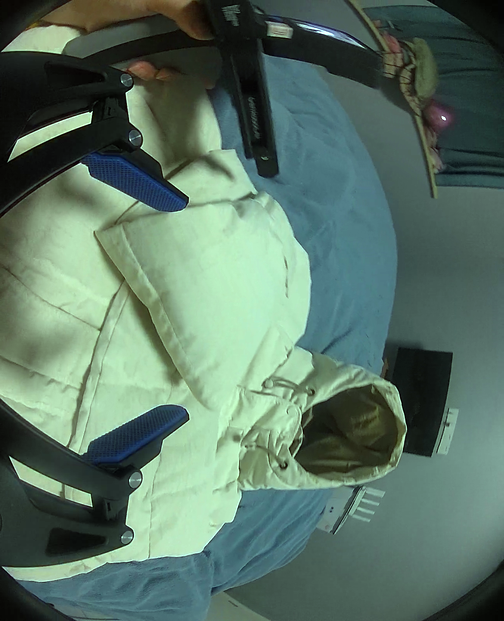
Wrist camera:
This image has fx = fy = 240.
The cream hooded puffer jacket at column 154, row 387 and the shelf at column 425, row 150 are 1.970 m apart.
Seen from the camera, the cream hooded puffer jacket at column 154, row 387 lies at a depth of 0.217 m.
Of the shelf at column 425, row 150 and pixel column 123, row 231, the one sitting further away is the shelf at column 425, row 150.
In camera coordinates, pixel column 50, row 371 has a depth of 0.145 m.
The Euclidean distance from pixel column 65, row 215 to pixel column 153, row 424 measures 0.176 m.
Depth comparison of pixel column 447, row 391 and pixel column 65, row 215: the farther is pixel column 447, row 391.
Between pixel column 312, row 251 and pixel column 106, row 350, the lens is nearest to pixel column 106, row 350.
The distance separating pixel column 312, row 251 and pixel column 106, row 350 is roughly 0.383 m.
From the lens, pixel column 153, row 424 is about 0.086 m away.
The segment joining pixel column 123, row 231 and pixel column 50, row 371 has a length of 0.135 m.
